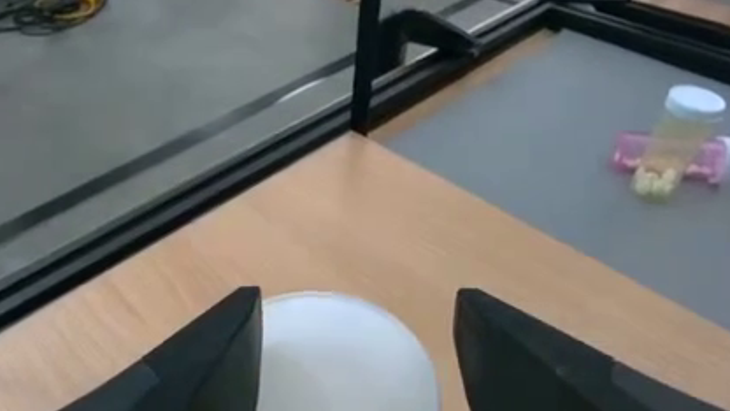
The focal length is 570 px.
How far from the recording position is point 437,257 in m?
0.23

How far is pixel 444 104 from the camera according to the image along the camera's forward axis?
15.77 inches

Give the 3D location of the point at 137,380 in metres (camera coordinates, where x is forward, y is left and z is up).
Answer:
(0.067, 0.028, -0.022)

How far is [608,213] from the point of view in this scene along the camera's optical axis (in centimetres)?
32.9

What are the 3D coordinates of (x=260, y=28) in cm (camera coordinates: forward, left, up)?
(247.5, 46.3, 77.4)

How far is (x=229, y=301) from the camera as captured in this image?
0.313 ft

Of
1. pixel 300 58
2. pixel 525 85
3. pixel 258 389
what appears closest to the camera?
pixel 258 389

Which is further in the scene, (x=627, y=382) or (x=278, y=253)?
(x=278, y=253)

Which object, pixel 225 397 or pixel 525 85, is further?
pixel 525 85

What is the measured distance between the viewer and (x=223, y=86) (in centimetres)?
211.1

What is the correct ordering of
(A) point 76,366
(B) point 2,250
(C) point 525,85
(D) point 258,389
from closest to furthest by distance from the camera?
(D) point 258,389 < (A) point 76,366 < (C) point 525,85 < (B) point 2,250

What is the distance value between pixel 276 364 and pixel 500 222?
155mm

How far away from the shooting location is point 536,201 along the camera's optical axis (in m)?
0.33

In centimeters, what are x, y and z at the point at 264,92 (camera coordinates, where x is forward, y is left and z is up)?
(209.7, 37.9, 42.0)

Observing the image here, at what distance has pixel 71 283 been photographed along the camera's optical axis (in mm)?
235

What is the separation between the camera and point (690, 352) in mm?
202

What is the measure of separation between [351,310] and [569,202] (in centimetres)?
24.2

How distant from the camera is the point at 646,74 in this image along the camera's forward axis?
453 mm

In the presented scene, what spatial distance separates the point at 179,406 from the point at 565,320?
0.570ft

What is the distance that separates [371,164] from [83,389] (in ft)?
0.51

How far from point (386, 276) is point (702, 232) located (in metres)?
0.20
